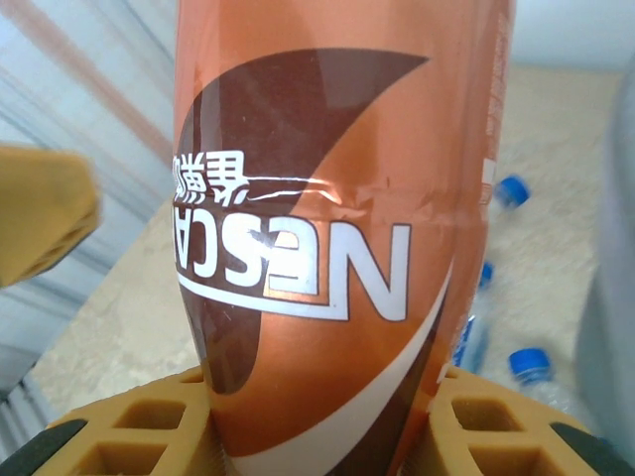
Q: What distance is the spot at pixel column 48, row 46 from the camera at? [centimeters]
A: 51.9 cm
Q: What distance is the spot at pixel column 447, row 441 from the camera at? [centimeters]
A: 5.7 cm
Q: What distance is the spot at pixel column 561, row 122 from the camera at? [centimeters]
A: 44.5 cm
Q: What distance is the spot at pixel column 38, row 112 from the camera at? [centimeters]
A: 53.8 cm
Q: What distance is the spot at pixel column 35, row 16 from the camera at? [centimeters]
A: 49.9 cm
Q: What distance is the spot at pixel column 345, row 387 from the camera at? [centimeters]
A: 5.3 cm
